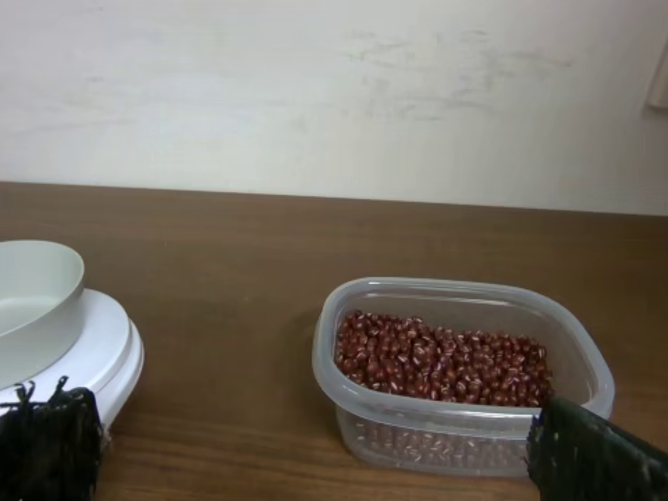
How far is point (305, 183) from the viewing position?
2.038ft

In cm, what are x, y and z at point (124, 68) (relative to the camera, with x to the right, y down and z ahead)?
(-26.6, -23.0, 56.2)

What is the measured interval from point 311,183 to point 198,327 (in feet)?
0.99

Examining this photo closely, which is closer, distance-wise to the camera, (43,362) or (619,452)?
(619,452)

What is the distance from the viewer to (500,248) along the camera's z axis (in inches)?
20.31

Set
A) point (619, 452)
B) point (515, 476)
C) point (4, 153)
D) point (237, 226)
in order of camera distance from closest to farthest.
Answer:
point (619, 452) < point (515, 476) < point (237, 226) < point (4, 153)

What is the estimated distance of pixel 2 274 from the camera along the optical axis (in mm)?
318

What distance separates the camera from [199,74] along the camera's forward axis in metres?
0.56

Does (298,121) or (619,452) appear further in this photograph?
(298,121)

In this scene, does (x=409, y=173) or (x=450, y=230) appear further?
(x=409, y=173)

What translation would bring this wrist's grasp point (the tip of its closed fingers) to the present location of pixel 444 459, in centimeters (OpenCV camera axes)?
(6.4, 8.2, 15.8)

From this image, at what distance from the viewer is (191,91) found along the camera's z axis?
570 millimetres

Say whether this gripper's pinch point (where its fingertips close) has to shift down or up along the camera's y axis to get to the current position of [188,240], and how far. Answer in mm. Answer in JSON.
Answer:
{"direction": "up", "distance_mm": 47}

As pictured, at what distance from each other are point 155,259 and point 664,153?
619 mm

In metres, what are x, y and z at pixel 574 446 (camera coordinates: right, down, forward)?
(0.044, 0.036, 0.084)

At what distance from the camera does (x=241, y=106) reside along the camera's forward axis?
57.6 cm

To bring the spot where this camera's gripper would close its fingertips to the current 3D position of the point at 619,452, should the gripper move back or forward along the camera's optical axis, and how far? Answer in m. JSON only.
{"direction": "back", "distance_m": 0.022}

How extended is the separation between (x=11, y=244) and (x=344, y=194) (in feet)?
1.32

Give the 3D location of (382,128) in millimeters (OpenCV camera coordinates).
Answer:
(61, -155, 579)

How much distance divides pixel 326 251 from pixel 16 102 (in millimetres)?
474

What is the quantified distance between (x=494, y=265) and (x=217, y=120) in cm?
38.6

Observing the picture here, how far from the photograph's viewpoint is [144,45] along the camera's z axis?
0.55 metres

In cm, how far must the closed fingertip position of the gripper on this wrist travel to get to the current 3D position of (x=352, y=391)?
13.8

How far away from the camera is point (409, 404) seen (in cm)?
22.2

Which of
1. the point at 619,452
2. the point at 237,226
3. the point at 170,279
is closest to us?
the point at 619,452

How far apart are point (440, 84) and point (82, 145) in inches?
19.09

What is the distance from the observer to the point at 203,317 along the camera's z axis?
39.0 cm
